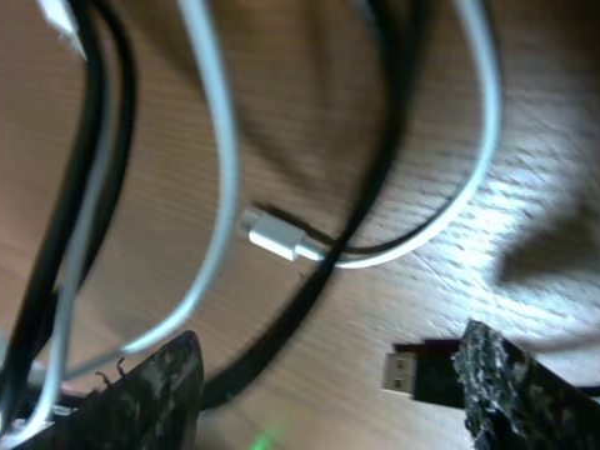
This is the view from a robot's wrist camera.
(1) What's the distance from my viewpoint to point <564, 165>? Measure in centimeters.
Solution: 8
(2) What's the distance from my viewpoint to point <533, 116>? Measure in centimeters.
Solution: 8
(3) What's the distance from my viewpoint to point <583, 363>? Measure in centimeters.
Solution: 9
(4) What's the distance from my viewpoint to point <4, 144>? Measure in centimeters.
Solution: 24
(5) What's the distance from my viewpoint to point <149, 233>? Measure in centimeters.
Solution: 19
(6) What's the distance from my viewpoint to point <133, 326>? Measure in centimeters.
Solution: 27
